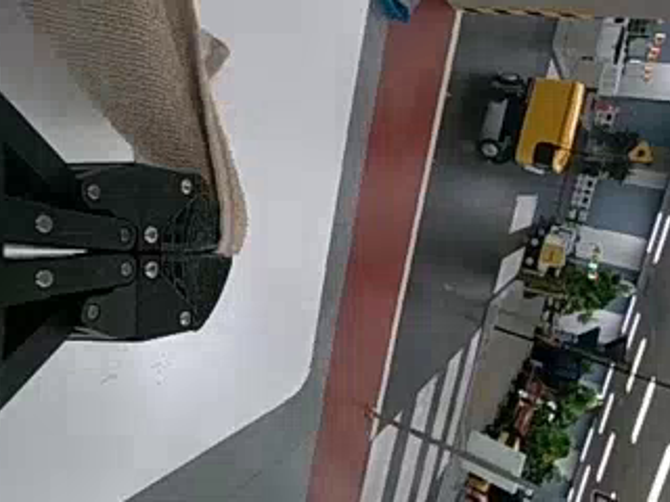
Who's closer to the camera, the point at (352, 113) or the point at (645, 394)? The point at (352, 113), by the look of it.
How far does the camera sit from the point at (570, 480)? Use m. I'd say 11.28 m.
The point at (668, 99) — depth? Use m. About 11.08 m.
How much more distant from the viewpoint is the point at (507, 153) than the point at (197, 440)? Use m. Close to 3.45 m.
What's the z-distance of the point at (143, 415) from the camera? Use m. Close to 0.45 m.
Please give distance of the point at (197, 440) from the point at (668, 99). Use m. The distance is about 14.51 m.
